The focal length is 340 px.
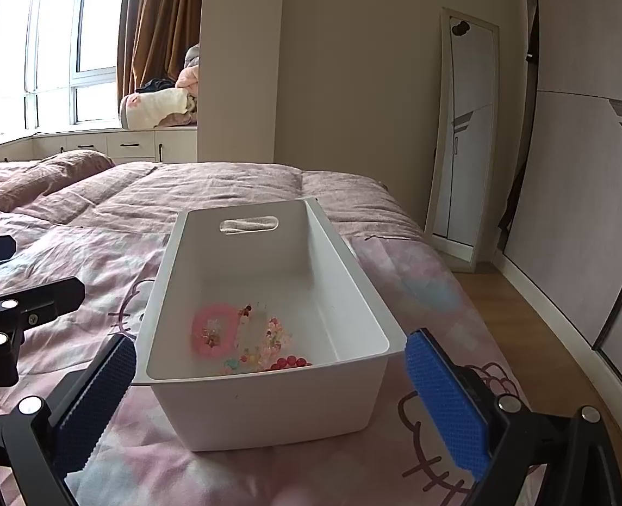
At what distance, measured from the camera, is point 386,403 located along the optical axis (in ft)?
0.88

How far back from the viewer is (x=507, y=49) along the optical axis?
4.552ft

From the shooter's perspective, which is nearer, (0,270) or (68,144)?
(0,270)

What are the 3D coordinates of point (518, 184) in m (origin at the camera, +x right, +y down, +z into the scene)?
(1.218, -0.373, 1.645)

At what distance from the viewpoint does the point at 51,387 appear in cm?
24.7

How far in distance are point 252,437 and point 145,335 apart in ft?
0.36

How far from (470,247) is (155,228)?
5.877ft

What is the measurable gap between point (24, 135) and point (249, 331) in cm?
251.7

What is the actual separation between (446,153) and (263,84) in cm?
100.0

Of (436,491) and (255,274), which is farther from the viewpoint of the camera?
(255,274)

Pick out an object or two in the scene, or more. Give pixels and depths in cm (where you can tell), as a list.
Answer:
- red bead bracelet [291,362]
- leaning mirror [461,136]
- pink cat-print cover [272,500]: 18.9 cm
- white bin [358,288]: 26.4 cm

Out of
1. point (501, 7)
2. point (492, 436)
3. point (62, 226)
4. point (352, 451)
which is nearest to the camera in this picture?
point (492, 436)

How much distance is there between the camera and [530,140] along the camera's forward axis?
1.51 m

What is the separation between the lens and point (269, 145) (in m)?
1.51

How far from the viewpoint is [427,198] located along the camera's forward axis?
1732mm

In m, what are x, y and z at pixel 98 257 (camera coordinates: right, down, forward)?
(-0.334, 0.011, 0.451)

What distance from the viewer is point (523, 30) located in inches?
52.06

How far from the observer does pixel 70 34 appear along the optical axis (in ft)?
6.02
